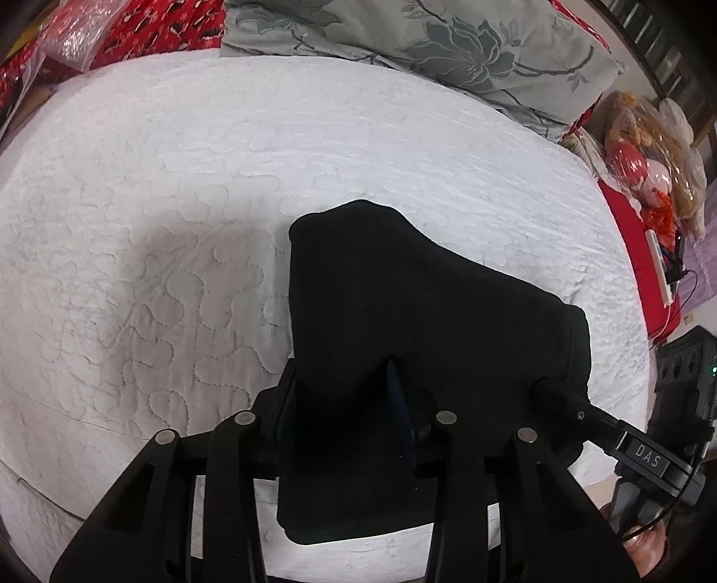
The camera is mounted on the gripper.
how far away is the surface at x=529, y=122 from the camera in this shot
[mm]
The camera is 342 millimetres from the surface at x=529, y=122.

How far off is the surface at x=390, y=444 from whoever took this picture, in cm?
That's 10.3 centimetres.

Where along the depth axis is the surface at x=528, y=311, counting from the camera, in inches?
It's roughly 5.7 inches from the lens.

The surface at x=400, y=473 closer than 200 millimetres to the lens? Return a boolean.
True

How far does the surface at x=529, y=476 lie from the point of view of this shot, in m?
That's 0.048 metres.

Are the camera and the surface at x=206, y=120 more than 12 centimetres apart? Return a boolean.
True

